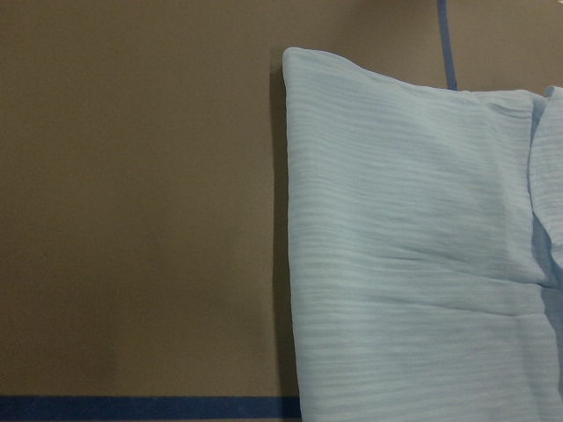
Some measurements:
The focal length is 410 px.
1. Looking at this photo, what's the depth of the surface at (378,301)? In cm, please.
24 cm
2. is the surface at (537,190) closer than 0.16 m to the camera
no
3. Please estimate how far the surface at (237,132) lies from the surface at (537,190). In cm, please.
24 cm
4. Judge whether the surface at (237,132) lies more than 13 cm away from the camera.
yes
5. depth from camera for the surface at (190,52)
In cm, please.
25 cm
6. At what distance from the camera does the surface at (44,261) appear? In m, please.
0.19 m
